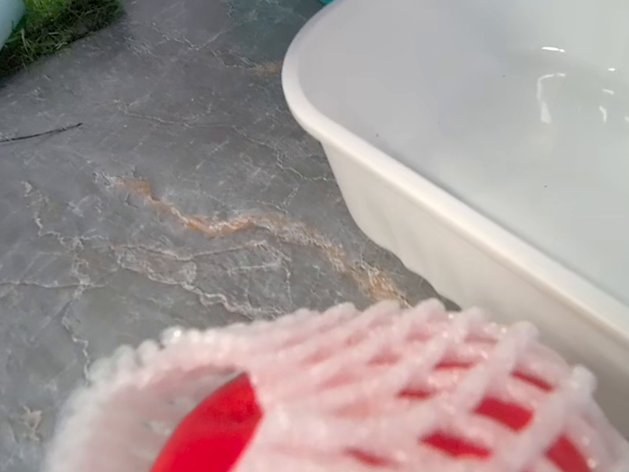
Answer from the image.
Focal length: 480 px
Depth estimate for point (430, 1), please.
Its depth is about 19.9 cm.

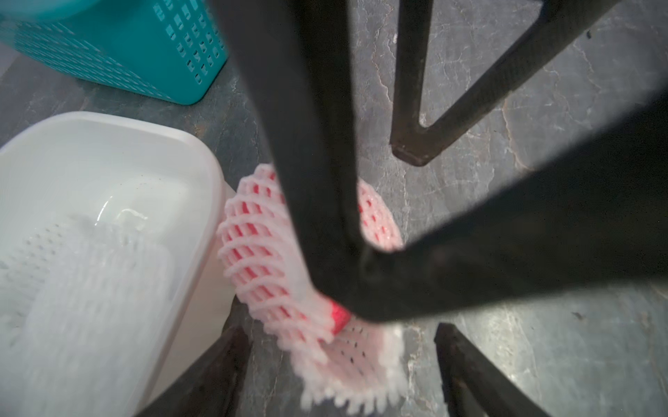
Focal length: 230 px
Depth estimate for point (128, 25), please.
Its depth is about 15.1 cm.

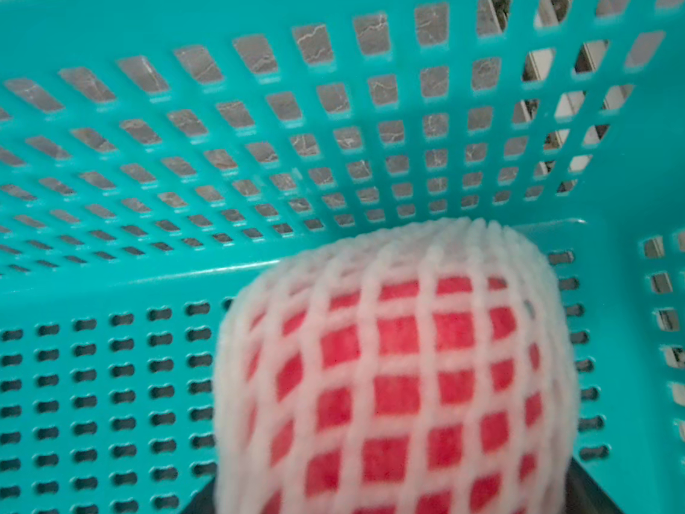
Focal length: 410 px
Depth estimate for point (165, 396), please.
Its depth is about 16.4 cm.

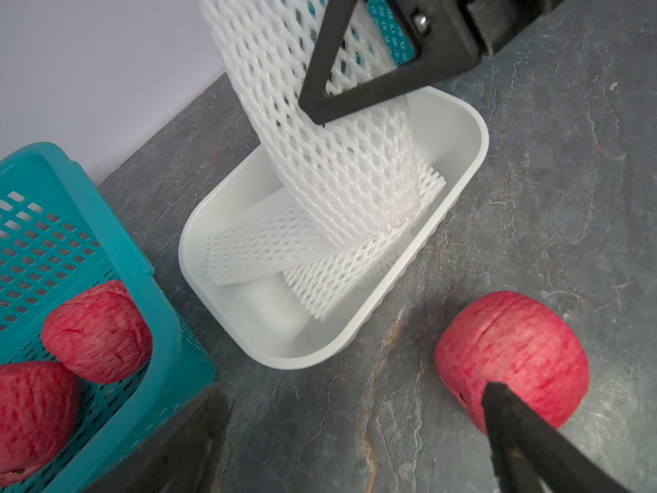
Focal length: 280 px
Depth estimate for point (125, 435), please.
Its depth is about 13.4 cm.

